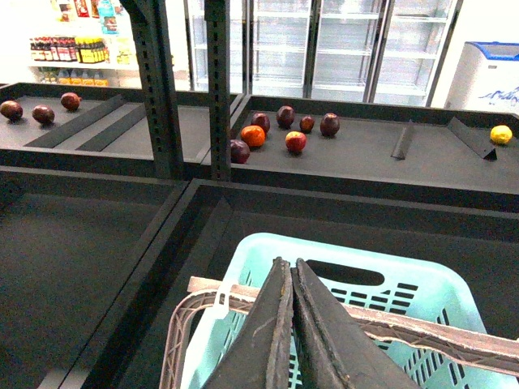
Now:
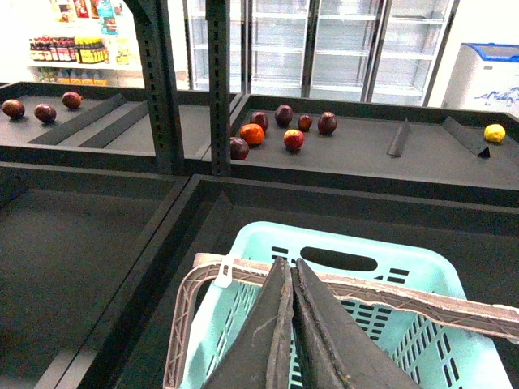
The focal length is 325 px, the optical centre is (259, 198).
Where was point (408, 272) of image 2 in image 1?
[417, 287]
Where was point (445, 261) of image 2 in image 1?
[457, 276]
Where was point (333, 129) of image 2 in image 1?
[336, 130]
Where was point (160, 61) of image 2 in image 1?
[157, 63]
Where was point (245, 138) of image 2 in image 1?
[246, 141]
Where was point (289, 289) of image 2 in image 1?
on the gripper
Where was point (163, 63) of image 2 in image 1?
[161, 65]
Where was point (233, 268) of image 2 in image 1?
[231, 297]
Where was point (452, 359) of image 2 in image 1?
[466, 385]
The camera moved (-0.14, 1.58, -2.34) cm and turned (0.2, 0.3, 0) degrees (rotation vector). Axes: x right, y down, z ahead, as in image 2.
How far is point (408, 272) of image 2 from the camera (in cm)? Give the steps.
Same point in image 1: (417, 287)
Lens distortion: small
Corrected for the turn = (417, 287) rotated by (-0.2, -0.3, 0) degrees = (415, 288)
Disparity in y = 288 − 272 = 16 px
Pixels from centre = 288 − 198 = 90 px
Depth = (focal length × move down − pixels from centre × move ahead) ÷ disparity = (325 × 1.58 − 90 × (-2.34)) ÷ 16 = (513.5 − (-210.6)) ÷ 16 = 724.1 ÷ 16 = 45.3 cm
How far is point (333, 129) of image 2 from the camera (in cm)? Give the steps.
Same point in image 1: (336, 130)
Lens distortion: small
Corrected for the turn = (336, 130) rotated by (-0.2, -0.3, 0) degrees = (334, 131)
Disparity in y = 131 − 129 = 2 px, too small to triangulate
Depth ≈ 134.9 cm
